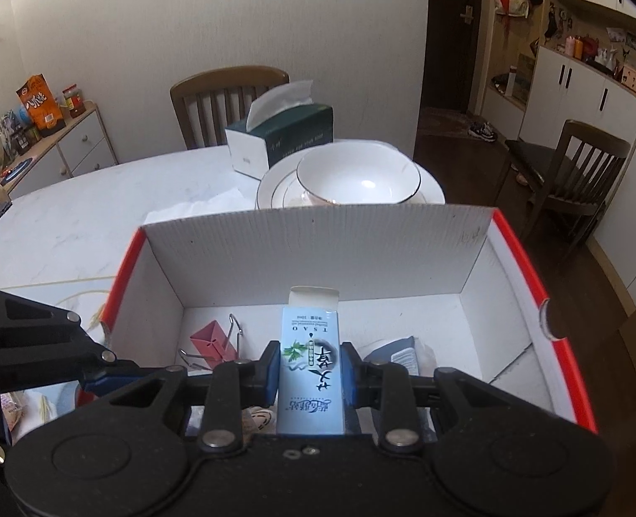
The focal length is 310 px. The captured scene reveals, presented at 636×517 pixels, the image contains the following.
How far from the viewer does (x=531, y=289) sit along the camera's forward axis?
0.542 feet

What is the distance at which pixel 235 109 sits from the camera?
1.043m

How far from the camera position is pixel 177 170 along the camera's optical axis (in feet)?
1.562

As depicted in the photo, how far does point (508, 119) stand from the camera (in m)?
2.017

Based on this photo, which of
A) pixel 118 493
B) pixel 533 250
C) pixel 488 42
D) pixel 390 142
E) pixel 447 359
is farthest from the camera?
pixel 488 42

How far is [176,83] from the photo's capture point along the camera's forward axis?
0.939 meters

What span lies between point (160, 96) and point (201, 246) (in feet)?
3.572

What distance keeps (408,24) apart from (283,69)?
0.484 meters

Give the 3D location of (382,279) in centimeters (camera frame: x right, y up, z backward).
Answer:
(5.6, -1.8, -26.6)

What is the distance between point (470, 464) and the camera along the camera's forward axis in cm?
4.3

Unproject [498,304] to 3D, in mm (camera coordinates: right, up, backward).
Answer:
(139, -33, -210)

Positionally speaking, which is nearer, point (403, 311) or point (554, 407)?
point (554, 407)

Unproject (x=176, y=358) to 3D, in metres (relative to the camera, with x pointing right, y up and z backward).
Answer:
(-0.125, -0.087, -0.244)

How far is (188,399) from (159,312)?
0.174 meters

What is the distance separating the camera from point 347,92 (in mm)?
1047

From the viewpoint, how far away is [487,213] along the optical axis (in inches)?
8.37

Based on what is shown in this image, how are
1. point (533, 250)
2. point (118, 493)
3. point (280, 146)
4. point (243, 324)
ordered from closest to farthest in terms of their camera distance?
point (118, 493), point (243, 324), point (280, 146), point (533, 250)

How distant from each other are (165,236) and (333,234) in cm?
12.8

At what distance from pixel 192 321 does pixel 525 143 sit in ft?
5.387

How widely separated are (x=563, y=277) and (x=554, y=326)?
339mm

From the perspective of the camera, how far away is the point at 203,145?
3.703 feet

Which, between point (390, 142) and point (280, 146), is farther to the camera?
point (390, 142)
